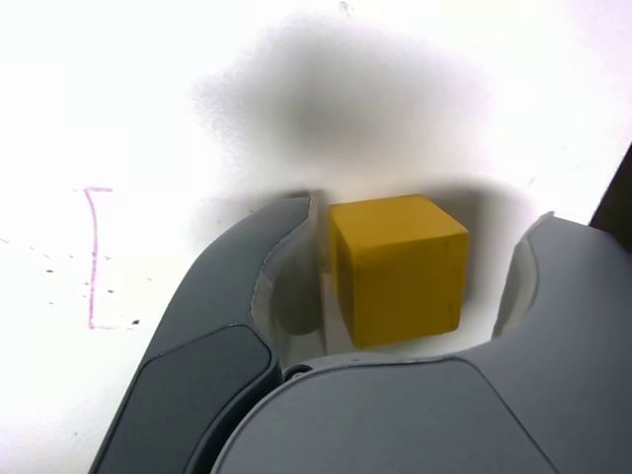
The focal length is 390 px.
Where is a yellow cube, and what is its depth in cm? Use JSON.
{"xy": [399, 266], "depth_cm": 11.9}
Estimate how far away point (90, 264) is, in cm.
14.7
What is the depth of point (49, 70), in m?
0.119
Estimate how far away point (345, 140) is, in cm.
14.1
